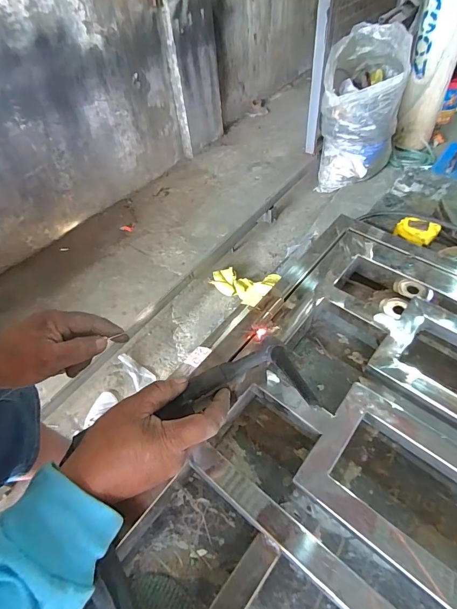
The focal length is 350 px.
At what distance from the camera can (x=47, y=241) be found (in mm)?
1688

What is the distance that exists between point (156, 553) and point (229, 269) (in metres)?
1.190

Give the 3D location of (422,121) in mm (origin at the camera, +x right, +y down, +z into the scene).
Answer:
(965, -906, 1692)

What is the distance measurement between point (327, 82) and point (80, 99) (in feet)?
3.407

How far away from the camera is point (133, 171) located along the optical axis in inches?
73.52

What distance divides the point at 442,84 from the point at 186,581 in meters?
1.996

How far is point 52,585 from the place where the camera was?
254 mm

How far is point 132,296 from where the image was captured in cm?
151.2

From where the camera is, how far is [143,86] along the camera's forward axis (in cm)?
172.0

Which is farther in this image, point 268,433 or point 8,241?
point 8,241

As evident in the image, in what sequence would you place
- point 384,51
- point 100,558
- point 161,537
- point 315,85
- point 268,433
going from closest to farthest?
point 100,558, point 161,537, point 268,433, point 384,51, point 315,85

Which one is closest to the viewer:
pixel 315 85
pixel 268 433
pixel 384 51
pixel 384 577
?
pixel 384 577

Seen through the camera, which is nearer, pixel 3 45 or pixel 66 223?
pixel 3 45

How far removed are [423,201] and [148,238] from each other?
1.318 m

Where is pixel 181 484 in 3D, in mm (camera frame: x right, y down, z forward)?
(-50, 196, 394)

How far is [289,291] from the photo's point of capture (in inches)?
18.70

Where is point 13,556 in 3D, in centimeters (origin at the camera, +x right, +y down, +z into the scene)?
(-14.7, 17.3, 25.4)

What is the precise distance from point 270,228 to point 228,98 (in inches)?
44.04

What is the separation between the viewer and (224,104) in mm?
2237

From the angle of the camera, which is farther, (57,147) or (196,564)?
(57,147)

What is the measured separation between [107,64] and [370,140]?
1195 millimetres

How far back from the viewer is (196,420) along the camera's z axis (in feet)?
1.027

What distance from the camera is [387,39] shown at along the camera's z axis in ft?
4.539
